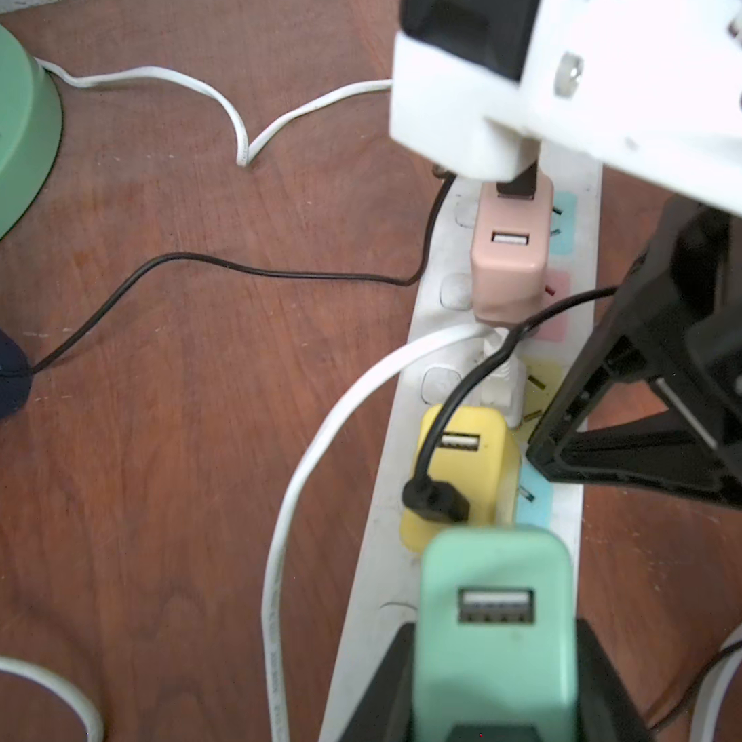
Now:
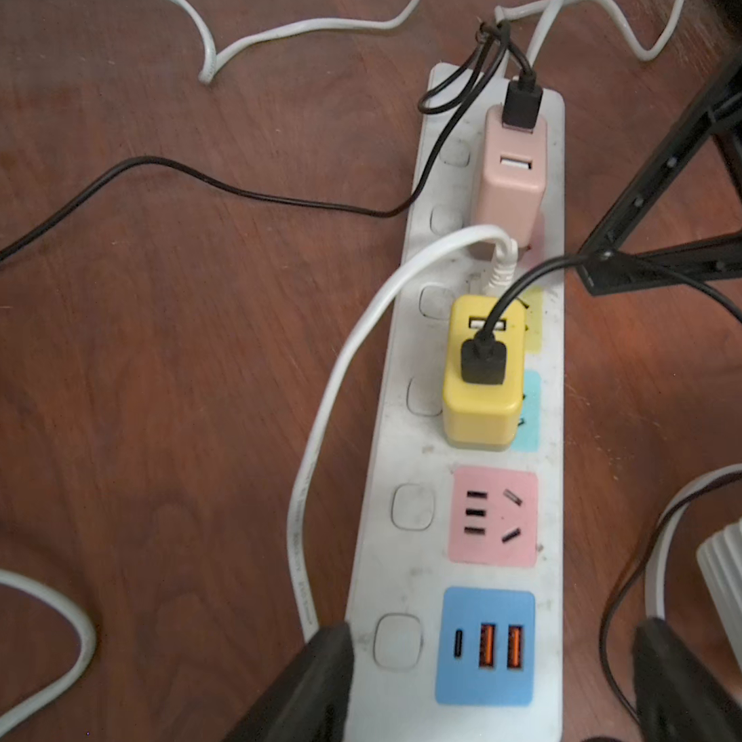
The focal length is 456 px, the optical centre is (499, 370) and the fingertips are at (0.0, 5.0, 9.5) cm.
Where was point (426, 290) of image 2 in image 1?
[430, 373]
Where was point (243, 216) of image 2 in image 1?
[271, 294]
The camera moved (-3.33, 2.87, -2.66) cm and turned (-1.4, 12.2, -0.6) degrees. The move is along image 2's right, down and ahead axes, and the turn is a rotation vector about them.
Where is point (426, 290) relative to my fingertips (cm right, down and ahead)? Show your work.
Same point in image 1: (430, 373)
Lens distortion: small
Without the rotation = (430, 373) rotated by (1.4, -12.2, 0.6) degrees = (326, 360)
Disparity in x = 326 − 426 = -100 px
Pixels from centre = 326 − 499 = -173 px
Depth = (focal length × move right − pixels from centre × move ahead) / disparity = (456 × (-3.33) − (-173) × (-2.66)) / (-100) = (-1518.48 − 460.18) / (-100) = -1978.66 / (-100) = 19.8 cm
Right of the camera ≈ -3.1 cm
Down from the camera ≈ -3.3 cm
Offset = (right, down, depth) − fingertips = (-3.1, -3.3, 19.8) − (0.0, 5.0, 9.5) = (-3.1, -8.3, 10.3) cm
Would closing now pinch that exact spot? no
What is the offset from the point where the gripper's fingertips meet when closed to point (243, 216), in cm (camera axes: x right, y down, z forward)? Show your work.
Same point in image 1: (271, 294)
Lens distortion: small
Without the rotation = (271, 294) rotated by (1.4, -12.2, 0.6) degrees = (132, 267)
Disparity in x = 132 − 243 = -111 px
Pixels from centre = 132 − 499 = -367 px
Depth = (focal length × move right − pixels from centre × move ahead) / disparity = (456 × (-3.33) − (-367) × (-2.66)) / (-111) = (-1518.48 − 976.22) / (-111) = -2494.7 / (-111) = 22.5 cm
Right of the camera ≈ -12.6 cm
Down from the camera ≈ -7.2 cm
Offset = (right, down, depth) − fingertips = (-12.6, -7.2, 22.5) − (0.0, 5.0, 9.5) = (-12.6, -12.2, 13.0) cm
Would closing now pinch that exact spot? no
